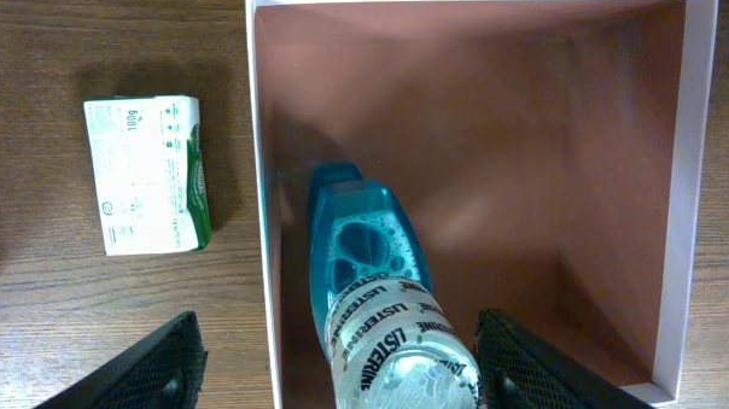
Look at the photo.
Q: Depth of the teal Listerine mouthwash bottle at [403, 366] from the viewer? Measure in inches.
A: Roughly 3.1 inches
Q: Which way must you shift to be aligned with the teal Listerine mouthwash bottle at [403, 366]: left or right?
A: Right
